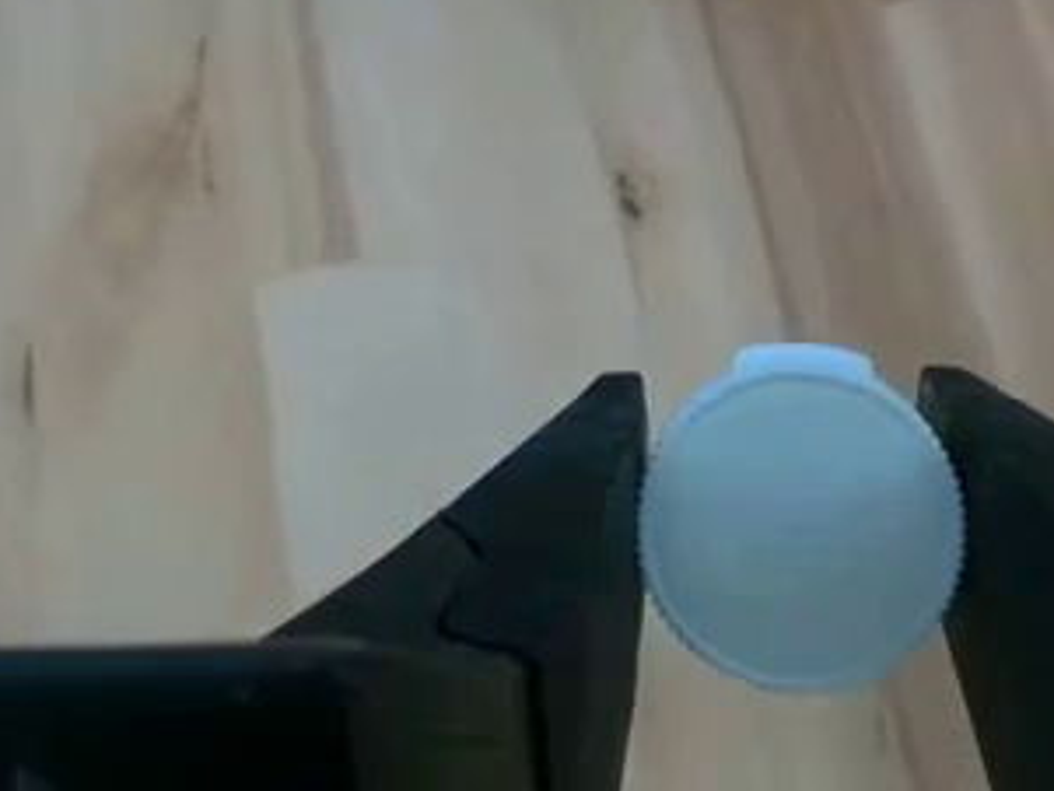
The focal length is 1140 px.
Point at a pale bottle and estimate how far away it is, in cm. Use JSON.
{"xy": [803, 523], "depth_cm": 9.1}
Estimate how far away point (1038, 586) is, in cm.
7.6
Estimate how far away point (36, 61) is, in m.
0.232
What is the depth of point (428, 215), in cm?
22.0
